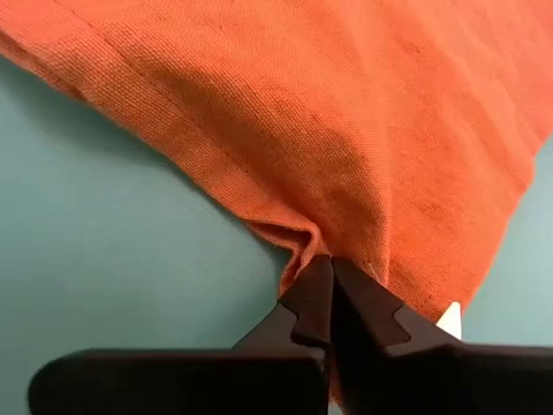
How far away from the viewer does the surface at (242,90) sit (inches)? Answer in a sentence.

Along the camera's viewing axis, the surface at (242,90) is 4.0 inches out.

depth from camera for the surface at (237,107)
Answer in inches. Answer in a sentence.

The distance from the camera to the surface at (237,107) is 4.1 inches.

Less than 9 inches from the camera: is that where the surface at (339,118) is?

Yes.

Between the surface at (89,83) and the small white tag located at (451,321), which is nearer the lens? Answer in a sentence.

Of the small white tag located at (451,321) and the surface at (89,83), the one in front from the camera's view is the surface at (89,83).

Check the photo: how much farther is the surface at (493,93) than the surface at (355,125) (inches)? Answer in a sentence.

Taking the surface at (355,125) as the reference, the surface at (493,93) is farther away by 1.2 inches.

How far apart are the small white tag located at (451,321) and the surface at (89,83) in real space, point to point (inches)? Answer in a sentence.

The small white tag located at (451,321) and the surface at (89,83) are 5.1 inches apart.

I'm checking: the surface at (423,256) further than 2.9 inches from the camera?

Yes.

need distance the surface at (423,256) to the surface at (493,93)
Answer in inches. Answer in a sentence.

The actual distance between the surface at (423,256) and the surface at (493,93) is close to 3.0 inches.

